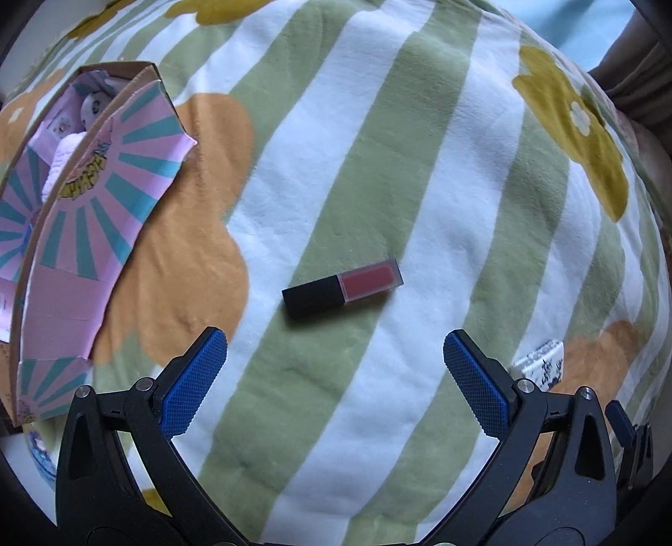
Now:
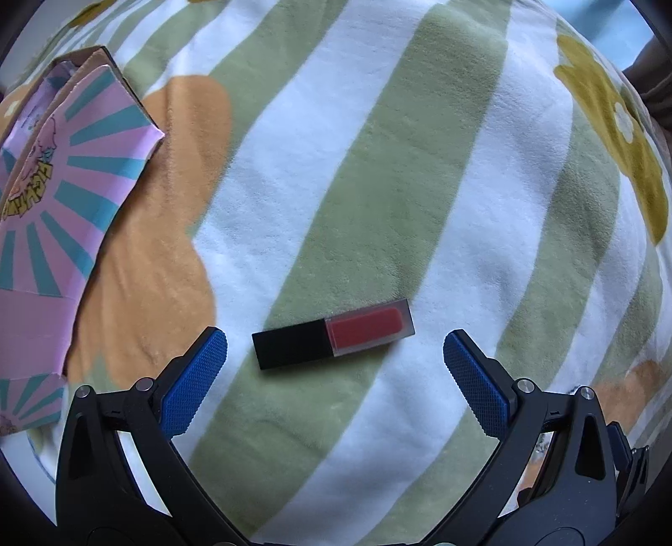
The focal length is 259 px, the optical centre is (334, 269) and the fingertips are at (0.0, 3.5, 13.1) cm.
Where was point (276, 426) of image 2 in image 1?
[299, 373]
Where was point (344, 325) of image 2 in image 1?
[352, 278]
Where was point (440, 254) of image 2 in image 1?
[418, 228]
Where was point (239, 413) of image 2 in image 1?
[267, 364]
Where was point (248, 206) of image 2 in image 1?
[271, 198]
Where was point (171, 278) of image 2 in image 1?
[209, 255]
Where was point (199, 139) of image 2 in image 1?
[226, 147]
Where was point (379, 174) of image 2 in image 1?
[370, 172]
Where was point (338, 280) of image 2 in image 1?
[344, 250]
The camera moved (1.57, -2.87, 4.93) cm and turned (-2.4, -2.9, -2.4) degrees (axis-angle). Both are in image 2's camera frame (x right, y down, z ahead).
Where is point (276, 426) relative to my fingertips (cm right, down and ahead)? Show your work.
Match in image 1: (299, 373)
Lens distortion: too large to triangulate
Depth by eye ≈ 13.7 cm
Right of the camera ≈ -3.6 cm
Down from the camera ≈ 9.8 cm
From the fingertips = (right, down, depth) − fingertips = (-3.6, 9.8, 13.7) − (0.0, 3.5, 13.1) = (-3.6, 6.3, 0.6) cm
Between the fingers? no
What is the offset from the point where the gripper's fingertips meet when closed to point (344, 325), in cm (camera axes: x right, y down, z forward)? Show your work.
Match in image 1: (352, 278)
Lens distortion: small
With the camera's turn undone = (352, 278) rotated by (2.4, 2.9, 2.4) degrees = (365, 268)
Shift in y = 268 − 325 = -57 px
Pixels from centre = 268 − 269 = -1 px
Depth = (focal length × move down − pixels from centre × move ahead) / shift = (259 × (-2.87) − (-1) × 4.93) / (-57) = (-743.33 − (-4.93)) / (-57) = -738.4 / (-57) = 13.0 cm
Right of the camera = (x − centre x) × depth / focal length = (344 − 334) × 13.0 / 259 = 0.5 cm
Down from the camera = (y − centre y) × depth / focal length = (325 − 269) × 13.0 / 259 = 2.8 cm
From the fingertips = (right, down, depth) − fingertips = (0.5, 2.8, 13.0) − (0.0, 3.5, 13.1) = (0.5, -0.7, -0.1) cm
Between the fingers? yes
